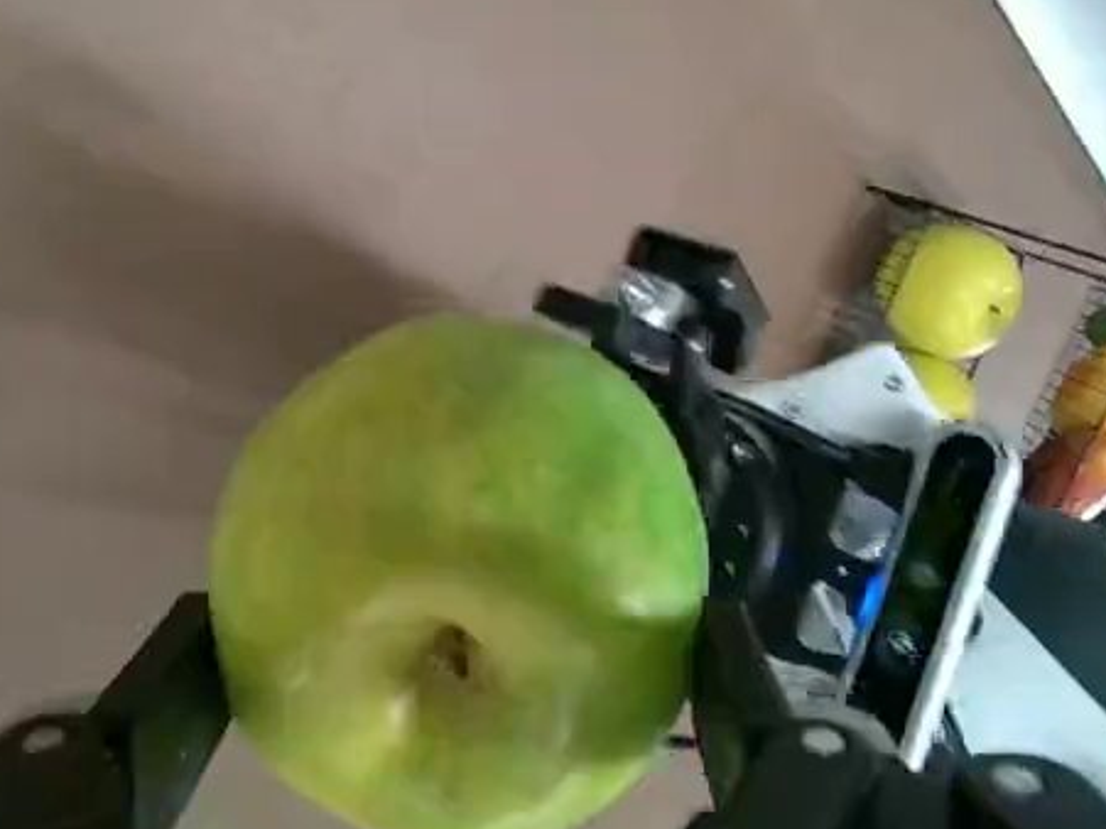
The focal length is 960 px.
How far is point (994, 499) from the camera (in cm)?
21.0
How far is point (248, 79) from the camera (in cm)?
48.2
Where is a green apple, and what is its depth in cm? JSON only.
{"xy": [459, 553], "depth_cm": 12.1}
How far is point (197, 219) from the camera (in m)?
0.49
